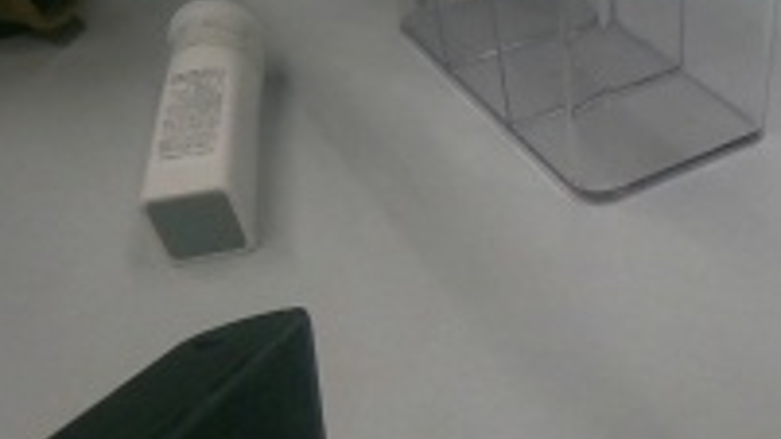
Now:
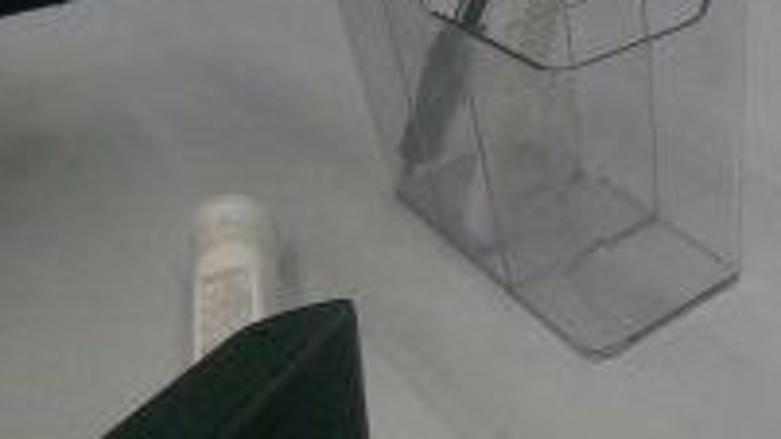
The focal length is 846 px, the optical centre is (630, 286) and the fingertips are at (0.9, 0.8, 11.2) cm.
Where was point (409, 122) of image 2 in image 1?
out of view
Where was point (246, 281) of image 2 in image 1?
[220, 82]
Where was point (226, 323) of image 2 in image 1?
[190, 120]
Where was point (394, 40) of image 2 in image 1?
out of view
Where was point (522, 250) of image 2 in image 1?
[525, 87]
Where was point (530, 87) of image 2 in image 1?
out of view
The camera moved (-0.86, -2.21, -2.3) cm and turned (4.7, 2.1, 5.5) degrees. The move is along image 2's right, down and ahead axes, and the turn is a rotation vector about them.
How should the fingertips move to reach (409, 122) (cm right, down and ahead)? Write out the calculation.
Match in image 1: out of view, so can't triangulate
Depth ≈ 25.7 cm
Right of the camera = (x − centre x) × depth / focal length = (409 − 630) × 25.7 / 846 = -6.7 cm
Down from the camera = (y − centre y) × depth / focal length = (122 − 286) × 25.7 / 846 = -5.0 cm
From the fingertips = (right, down, depth) − fingertips = (-6.7, -5.0, 25.7) − (0.9, 0.8, 11.2) = (-7.6, -5.8, 14.5) cm
Between the fingers? no
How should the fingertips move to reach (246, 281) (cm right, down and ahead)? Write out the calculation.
Match in image 1: (220, 82)
Lens distortion: small
Corrected for the turn = (220, 82) rotated by (-4.7, -2.1, -5.5) degrees = (173, 193)
Shift in y = 193 − 281 = -88 px
Pixels from centre = 193 − 286 = -93 px
Depth = (focal length × move down − pixels from centre × move ahead) / shift = (846 × (-2.21) − (-93) × (-2.3)) / (-88) = (-1869.66 − 213.9) / (-88) = -2083.56 / (-88) = 23.7 cm
Right of the camera = (x − centre x) × depth / focal length = (246 − 630) × 23.7 / 846 = -10.8 cm
Down from the camera = (y − centre y) × depth / focal length = (281 − 286) × 23.7 / 846 = -0.1 cm
From the fingertips = (right, down, depth) − fingertips = (-10.8, -0.1, 23.7) − (0.9, 0.8, 11.2) = (-11.7, -0.9, 12.5) cm
Between the fingers? no
